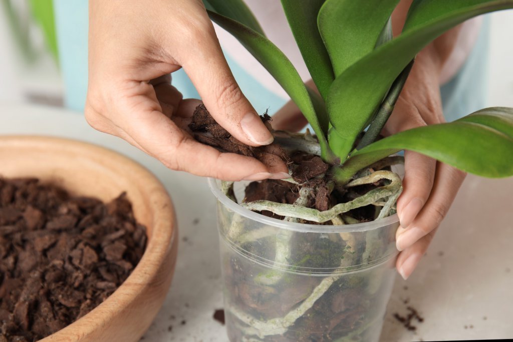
Operator: Work out whether the spot at pixel x=197, y=235 or the green leaf at pixel x=280, y=74 is the more distant one.
Robot: the spot at pixel x=197, y=235
Operator: Tell me if the pot rim at pixel x=293, y=224 is nearer to the camera than 75 cm. Return a boolean.
Robot: true
Operator: Which one's nearer, the spot at pixel x=64, y=243 or the spot at pixel x=219, y=134?
Robot: the spot at pixel x=219, y=134
Operator: camera to the spot at pixel x=370, y=6 distance pls
Robot: 40.7 cm
Operator: If I drew a straight line from the pot rim at pixel x=293, y=224 to the green leaf at pixel x=280, y=74, how long would it be?
Robot: 9.3 cm
Operator: Let me check the distance from the spot at pixel x=64, y=243 to the spot at pixel x=370, y=6.
Robot: 32.3 cm
